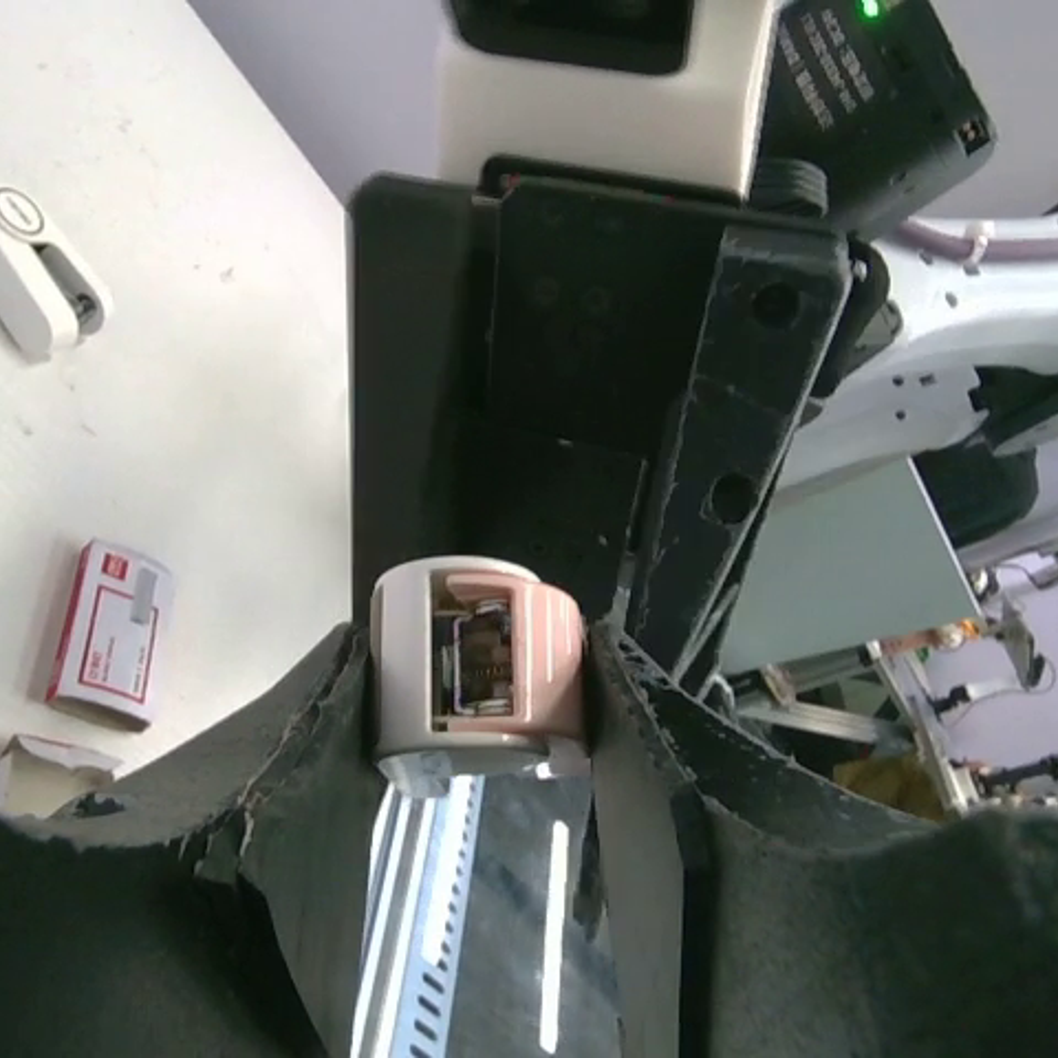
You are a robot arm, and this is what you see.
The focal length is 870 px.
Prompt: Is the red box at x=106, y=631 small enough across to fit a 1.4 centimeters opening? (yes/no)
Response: no

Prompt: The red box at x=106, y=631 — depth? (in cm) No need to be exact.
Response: 32 centimeters

